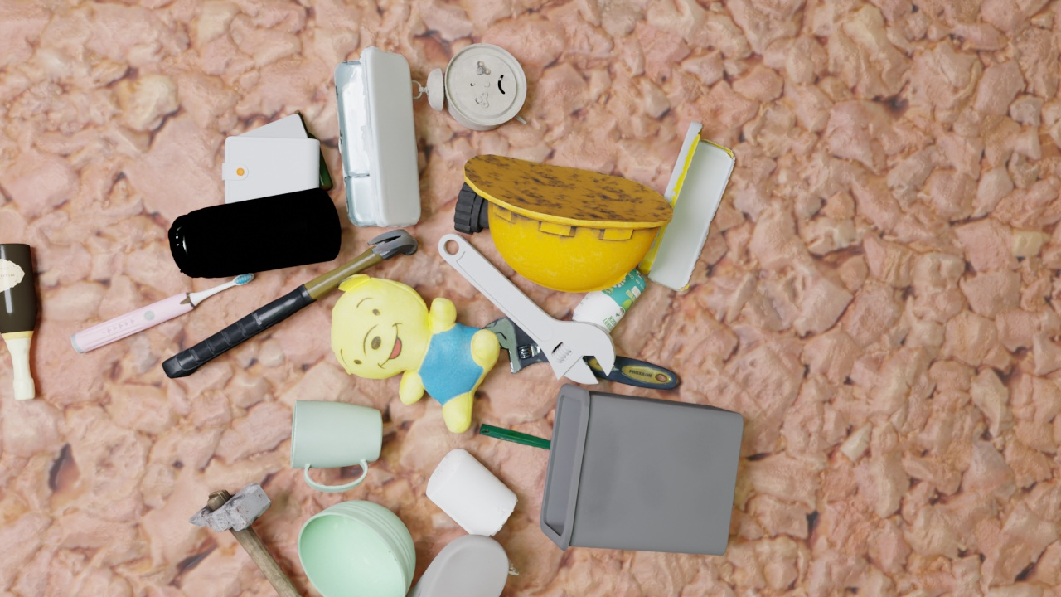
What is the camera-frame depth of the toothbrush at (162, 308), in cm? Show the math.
Edges: (72, 346), (254, 276)
Real size parallel to the image plane ≈ 23.9 cm
Size in the image = sqrt((254 - 72)^2 + (346 - 276)^2) = 195 px
Focal length ≈ 760 px
Distance = focal length * real size / size in the image = 760 * 23.9 / 195 = 93.1 cm
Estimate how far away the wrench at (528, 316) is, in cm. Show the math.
Edges: (438, 250), (613, 366)
Real size parallel to the image plane ≈ 26.7 cm
Size in the image = sqrt((613 - 438)^2 + (366 - 250)^2) = 210 px
Distance = focal length * real size / size in the image = 760 * 26.7 / 210 = 96.6 cm
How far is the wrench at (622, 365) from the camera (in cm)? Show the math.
Edges: (484, 327), (676, 388)
Real size parallel to the image plane ≈ 26.5 cm
Size in the image = sqrt((676 - 484)^2 + (388 - 327)^2) = 201 px
Distance = focal length * real size / size in the image = 760 * 26.5 / 201 = 100.2 cm
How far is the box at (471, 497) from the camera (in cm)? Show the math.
Edges: (437, 465), (504, 524)
Real size parallel to the image plane ≈ 11.3 cm
Size in the image = sqrt((504 - 437)^2 + (524 - 465)^2) = 89 px
Distance = focal length * real size / size in the image = 760 * 11.3 / 89 = 96.5 cm
